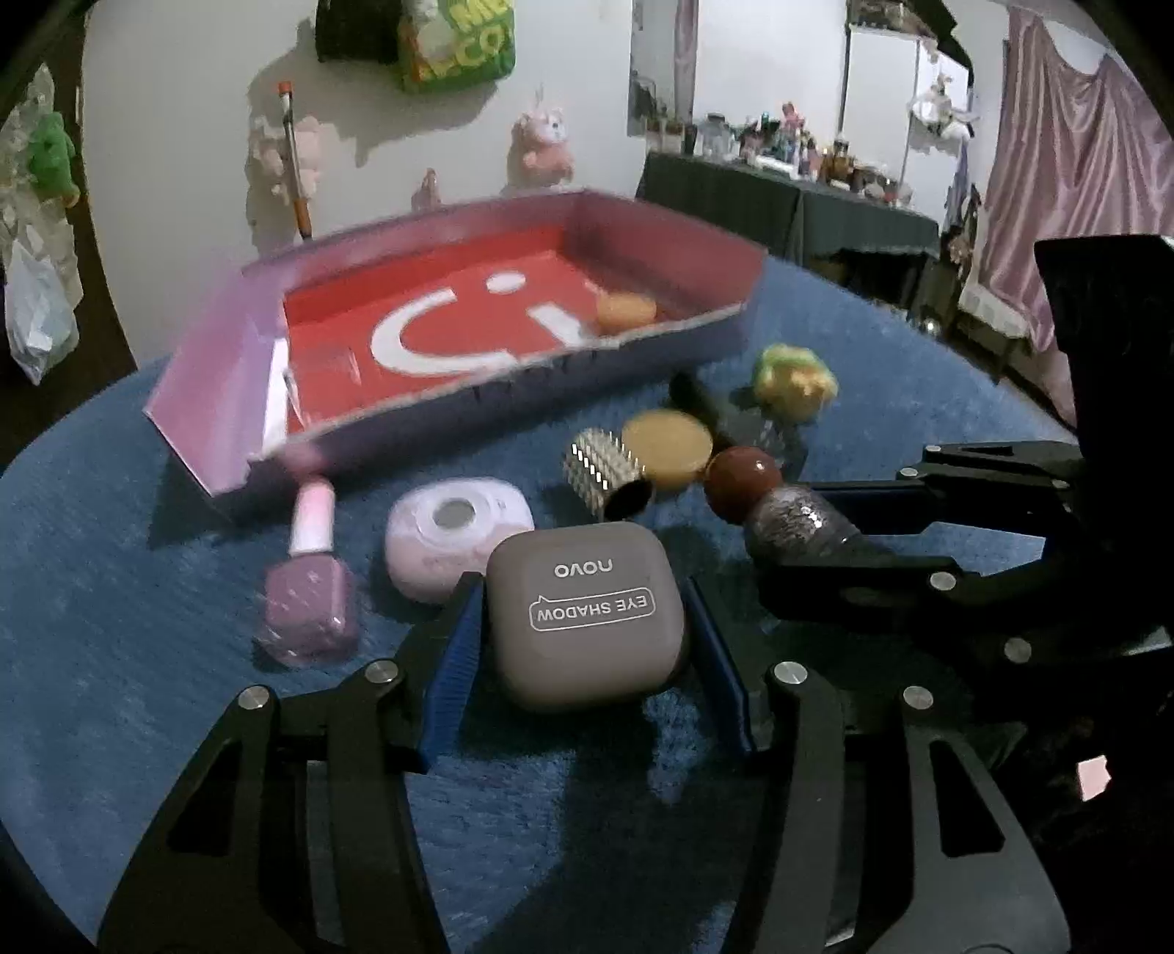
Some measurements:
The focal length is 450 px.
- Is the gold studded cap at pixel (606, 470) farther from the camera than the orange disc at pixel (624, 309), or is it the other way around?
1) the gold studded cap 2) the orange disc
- 2
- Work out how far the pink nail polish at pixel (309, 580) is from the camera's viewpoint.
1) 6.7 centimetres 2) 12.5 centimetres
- 2
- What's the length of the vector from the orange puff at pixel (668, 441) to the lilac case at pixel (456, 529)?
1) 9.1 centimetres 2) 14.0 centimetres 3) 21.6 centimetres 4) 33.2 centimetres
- 1
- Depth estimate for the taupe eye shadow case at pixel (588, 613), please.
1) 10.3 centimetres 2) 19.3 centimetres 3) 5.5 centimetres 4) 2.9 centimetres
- 1
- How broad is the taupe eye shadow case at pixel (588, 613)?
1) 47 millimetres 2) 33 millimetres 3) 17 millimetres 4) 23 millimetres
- 1
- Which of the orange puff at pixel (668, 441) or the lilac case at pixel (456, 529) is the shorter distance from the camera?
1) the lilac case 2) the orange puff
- 1
